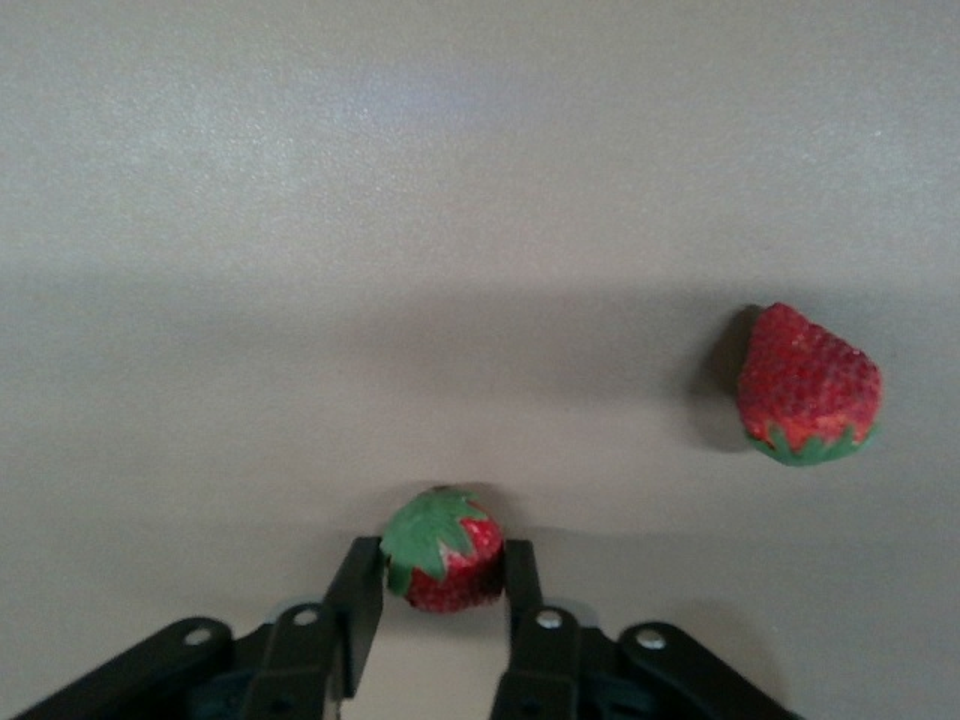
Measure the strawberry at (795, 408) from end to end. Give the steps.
Actual size ≈ 3.2 cm
Endpoints: (767, 454), (839, 338)
Size in the image = √((839 − 767)² + (454 − 338)²) = 137 px
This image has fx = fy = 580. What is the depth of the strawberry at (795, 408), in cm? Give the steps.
Depth = focal length × actual size ÷ size in the image = 580 × 3.2 ÷ 137 = 13.5 cm
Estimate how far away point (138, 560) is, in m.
0.171
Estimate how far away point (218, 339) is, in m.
0.156
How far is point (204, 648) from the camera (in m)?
0.106
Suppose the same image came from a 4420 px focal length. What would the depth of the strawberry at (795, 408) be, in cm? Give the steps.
Depth = focal length × actual size ÷ size in the image = 4420 × 3.2 ÷ 137 = 103.2 cm
